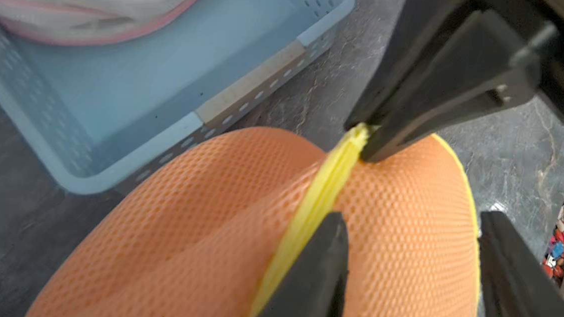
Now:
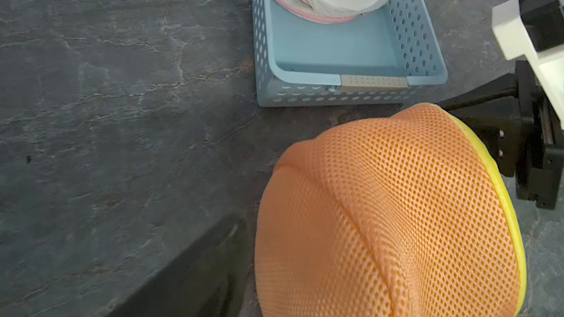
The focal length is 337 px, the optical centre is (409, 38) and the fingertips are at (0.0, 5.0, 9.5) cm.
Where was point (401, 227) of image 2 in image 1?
out of view
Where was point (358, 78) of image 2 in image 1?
[225, 94]
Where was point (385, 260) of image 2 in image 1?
out of view
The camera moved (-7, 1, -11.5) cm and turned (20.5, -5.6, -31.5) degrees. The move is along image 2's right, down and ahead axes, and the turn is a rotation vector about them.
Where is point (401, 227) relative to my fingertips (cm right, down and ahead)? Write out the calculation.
Match in image 1: out of view, so can't triangulate
Estimated depth ≈ 17.5 cm
Right of the camera ≈ -0.4 cm
Down from the camera ≈ 9.2 cm
From the fingertips = (right, down, depth) - fingertips = (-0.4, 9.2, 17.5) - (0.0, 5.0, 9.5) = (-0.4, 4.2, 8.0) cm
Between the fingers? no
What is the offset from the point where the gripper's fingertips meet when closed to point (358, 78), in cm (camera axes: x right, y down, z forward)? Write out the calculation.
Match in image 1: (225, 94)
Lens distortion: small
With the camera's turn undone = (225, 94) rotated by (-20.5, 5.6, 31.5) degrees = (219, 113)
Parallax in x = 219 - 358 = -139 px
Pixels from centre = 219 - 409 = -190 px
Depth = (focal length · move right - pixels from centre · move ahead) / parallax = (337 · (-7) - (-190) · (-11.5)) / (-139) = (-2359 - 2185) / (-139) = -4544 / (-139) = 32.7 cm
Right of the camera ≈ -4.9 cm
Down from the camera ≈ 3.6 cm
From the fingertips = (right, down, depth) - fingertips = (-4.9, 3.6, 32.7) - (0.0, 5.0, 9.5) = (-4.9, -1.4, 23.2) cm
Between the fingers? no
